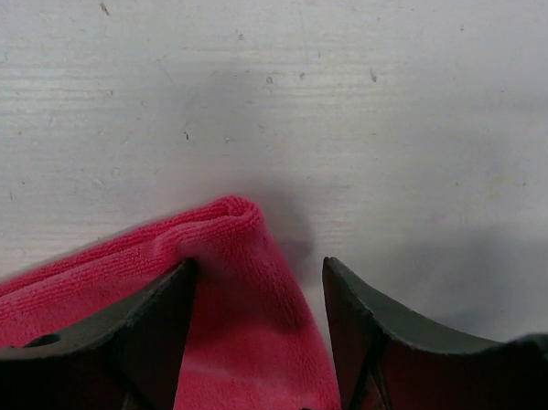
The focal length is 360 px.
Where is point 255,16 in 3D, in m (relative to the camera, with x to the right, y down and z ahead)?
(-0.007, -0.073, 0.137)

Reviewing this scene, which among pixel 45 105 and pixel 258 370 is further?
pixel 258 370

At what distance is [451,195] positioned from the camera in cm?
16.6

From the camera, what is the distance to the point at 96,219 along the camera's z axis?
150 millimetres

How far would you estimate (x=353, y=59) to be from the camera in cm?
14.5

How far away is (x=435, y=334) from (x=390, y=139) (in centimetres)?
10.1

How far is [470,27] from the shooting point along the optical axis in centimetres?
14.6

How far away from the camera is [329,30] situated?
0.141 m

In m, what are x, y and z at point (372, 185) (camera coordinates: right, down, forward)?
(0.045, -0.009, 0.160)

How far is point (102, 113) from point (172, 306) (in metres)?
0.081

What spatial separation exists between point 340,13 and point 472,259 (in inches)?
5.19

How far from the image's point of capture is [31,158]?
0.464 feet

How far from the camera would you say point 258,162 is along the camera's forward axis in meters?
0.152

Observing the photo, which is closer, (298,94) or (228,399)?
(298,94)

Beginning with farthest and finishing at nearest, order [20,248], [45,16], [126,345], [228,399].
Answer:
[228,399] → [20,248] → [45,16] → [126,345]

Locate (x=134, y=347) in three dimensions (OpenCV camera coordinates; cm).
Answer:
(-3.2, 3.3, 8.2)

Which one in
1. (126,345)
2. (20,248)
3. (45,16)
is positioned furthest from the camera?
(20,248)

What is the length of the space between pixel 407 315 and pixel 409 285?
0.096 m

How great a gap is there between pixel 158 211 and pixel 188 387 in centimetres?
8.6

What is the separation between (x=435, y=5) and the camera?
143 millimetres

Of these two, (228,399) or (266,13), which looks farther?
(228,399)

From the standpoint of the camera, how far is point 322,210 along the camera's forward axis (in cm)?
16.0

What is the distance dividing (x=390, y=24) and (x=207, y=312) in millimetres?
144
